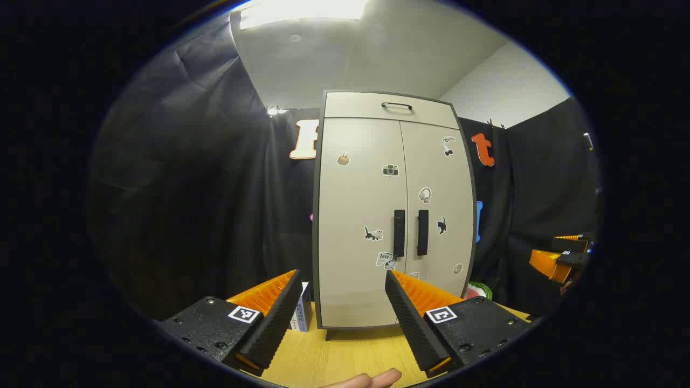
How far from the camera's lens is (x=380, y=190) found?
18.48 inches

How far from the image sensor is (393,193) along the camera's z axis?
0.47 metres

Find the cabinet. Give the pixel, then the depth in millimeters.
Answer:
(393,210), 463 millimeters

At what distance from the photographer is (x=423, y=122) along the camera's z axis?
512 millimetres

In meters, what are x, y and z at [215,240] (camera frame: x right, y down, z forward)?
(-0.488, 0.187, 0.499)

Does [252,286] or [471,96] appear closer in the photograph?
[252,286]

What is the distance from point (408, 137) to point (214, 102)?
0.68 metres

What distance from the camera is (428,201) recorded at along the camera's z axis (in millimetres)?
468

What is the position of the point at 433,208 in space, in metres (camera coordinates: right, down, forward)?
(0.265, 0.040, 0.466)

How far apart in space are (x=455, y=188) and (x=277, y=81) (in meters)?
2.24

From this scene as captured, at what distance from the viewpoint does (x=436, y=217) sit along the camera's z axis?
463 mm

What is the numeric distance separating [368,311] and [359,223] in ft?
1.10

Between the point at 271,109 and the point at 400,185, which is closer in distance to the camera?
the point at 400,185

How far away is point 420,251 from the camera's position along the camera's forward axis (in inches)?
16.51

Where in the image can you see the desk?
(350, 355)

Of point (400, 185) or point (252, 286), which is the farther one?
point (252, 286)

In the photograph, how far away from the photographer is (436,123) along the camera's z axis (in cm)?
51.1

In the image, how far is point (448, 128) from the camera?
0.51 metres

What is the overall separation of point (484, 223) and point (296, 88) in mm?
2473
